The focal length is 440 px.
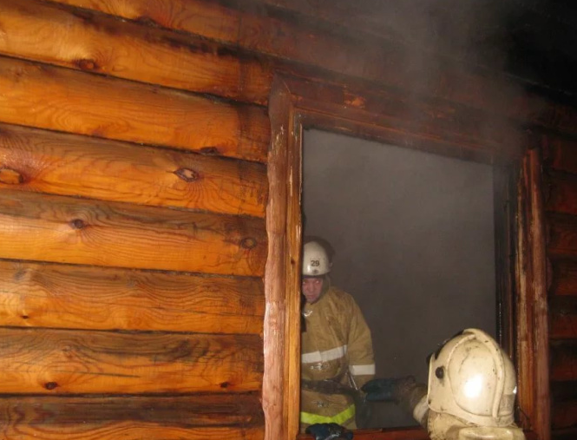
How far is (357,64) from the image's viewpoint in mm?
3133

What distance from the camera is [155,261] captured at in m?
2.48

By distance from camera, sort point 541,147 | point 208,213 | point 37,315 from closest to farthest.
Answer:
point 37,315 < point 208,213 < point 541,147

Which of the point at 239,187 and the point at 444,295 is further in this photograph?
the point at 444,295

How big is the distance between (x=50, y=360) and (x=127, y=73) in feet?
5.30

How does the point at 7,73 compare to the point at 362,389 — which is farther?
the point at 362,389

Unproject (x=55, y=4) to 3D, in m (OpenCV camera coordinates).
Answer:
(-1.26, -1.16, 2.40)

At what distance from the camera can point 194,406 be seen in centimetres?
249

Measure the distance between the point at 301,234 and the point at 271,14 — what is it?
1444mm

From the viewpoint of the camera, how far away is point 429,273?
8053mm

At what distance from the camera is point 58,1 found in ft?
7.90

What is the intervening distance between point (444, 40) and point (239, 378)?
2.92 meters

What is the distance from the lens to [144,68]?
2552 mm

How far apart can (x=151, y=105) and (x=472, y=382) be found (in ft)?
7.93

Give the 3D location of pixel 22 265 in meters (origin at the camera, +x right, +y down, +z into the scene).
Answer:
(-1.37, 0.23, 2.23)

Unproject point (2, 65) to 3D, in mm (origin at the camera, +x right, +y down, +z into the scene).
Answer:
(-1472, -792, 2267)

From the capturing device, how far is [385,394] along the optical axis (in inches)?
141

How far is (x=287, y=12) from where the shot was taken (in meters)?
2.93

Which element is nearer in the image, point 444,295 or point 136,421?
point 136,421

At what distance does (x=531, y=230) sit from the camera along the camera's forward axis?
370 centimetres

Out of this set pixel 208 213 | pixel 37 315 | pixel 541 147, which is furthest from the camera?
pixel 541 147

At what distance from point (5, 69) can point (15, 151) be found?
16.8 inches

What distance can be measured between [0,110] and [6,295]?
3.09 feet
